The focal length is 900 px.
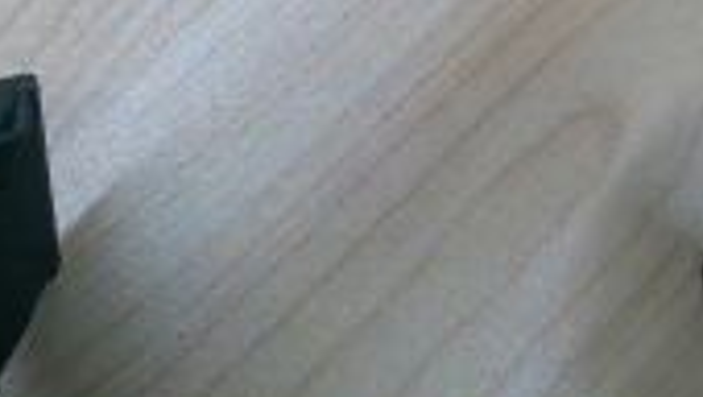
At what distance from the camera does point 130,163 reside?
111 mm

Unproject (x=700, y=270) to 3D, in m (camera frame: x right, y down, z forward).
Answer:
(0.042, 0.009, 0.109)

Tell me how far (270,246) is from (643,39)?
0.185ft

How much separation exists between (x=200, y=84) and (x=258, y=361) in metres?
0.036

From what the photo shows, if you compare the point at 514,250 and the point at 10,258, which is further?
the point at 514,250

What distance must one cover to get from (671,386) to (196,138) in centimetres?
6.4

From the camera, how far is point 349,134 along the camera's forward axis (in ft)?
0.371

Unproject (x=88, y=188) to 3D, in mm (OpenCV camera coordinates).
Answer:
(-32, -1, 110)

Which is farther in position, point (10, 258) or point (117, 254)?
point (117, 254)

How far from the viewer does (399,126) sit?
114 mm

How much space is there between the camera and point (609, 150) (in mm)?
114

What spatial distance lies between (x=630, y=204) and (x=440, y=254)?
25mm

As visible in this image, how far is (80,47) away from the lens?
0.380 ft

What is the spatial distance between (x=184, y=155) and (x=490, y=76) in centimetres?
4.0

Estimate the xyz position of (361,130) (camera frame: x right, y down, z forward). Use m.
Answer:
(0.001, -0.009, 0.113)

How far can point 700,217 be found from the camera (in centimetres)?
11.1

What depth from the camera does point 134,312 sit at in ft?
0.345

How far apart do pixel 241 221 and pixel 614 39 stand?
0.179 feet

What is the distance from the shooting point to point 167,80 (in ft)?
0.377

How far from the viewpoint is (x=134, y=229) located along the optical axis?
108mm

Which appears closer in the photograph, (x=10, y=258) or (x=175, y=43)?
(x=10, y=258)
